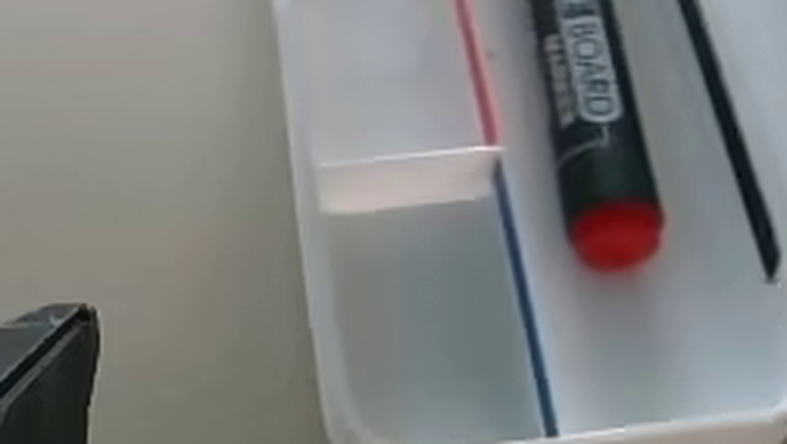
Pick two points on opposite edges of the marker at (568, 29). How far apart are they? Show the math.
True size ≈ 1.6 cm
Edge pixels: (535, 37), (614, 20)
Apparent size = √((614 − 535)² + (37 − 20)²) = 81 px
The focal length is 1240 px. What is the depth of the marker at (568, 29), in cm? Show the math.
Distance from the camera = focal length × true size / apparent size = 1240 × 1.6 / 81 = 24.5 cm
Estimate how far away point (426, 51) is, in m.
0.27
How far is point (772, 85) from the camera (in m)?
0.24
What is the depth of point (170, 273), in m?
0.24
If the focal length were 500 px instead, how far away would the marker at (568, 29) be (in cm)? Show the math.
Distance from the camera = focal length × true size / apparent size = 500 × 1.6 / 81 = 9.9 cm
